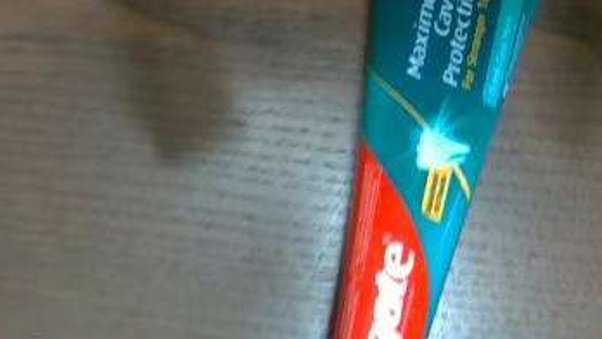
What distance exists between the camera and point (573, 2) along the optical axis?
0.107 metres

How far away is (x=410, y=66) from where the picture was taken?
101 millimetres

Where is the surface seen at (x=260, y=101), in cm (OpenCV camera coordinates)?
(-0.9, -1.5, 12.2)

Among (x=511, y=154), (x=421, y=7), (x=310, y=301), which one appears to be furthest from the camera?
(x=310, y=301)

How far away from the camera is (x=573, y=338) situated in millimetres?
140

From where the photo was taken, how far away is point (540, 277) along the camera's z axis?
134 mm

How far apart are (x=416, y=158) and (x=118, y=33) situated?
0.067m

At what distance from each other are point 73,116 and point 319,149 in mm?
56

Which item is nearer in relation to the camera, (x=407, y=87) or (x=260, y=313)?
(x=407, y=87)

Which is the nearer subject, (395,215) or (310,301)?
(395,215)

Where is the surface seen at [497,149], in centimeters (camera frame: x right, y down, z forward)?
(4.3, -0.4, 12.1)

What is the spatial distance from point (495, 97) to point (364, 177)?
2.9 cm

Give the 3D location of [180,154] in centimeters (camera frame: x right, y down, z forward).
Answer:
(-2.7, -0.3, 12.9)

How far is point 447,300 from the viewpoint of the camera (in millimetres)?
139

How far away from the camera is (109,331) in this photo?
0.155 m

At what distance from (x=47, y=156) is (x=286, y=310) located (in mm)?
69

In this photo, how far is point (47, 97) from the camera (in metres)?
0.127

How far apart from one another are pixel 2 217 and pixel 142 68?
0.057 meters

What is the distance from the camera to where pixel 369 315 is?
0.118 metres

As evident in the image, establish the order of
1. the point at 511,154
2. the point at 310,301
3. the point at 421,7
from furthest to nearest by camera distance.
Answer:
the point at 310,301
the point at 511,154
the point at 421,7

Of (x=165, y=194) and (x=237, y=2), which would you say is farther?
(x=165, y=194)

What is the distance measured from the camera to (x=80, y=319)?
154 millimetres
